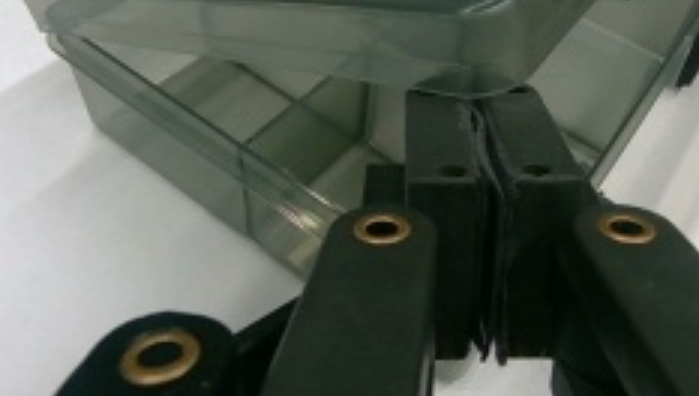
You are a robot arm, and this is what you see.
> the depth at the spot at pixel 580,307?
approx. 7.5 centimetres
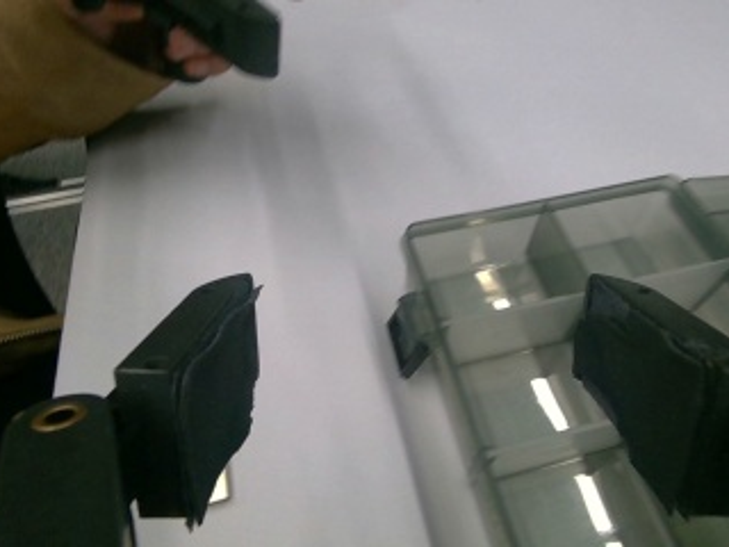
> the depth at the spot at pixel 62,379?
approx. 22.0 centimetres
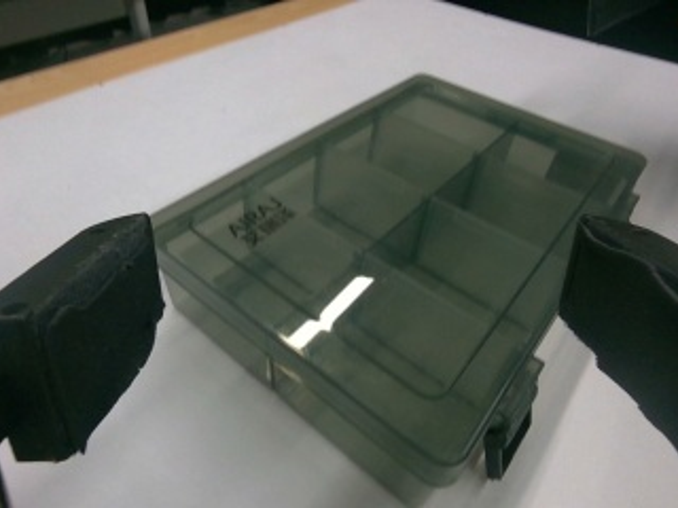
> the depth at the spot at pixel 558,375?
approx. 18.5 centimetres
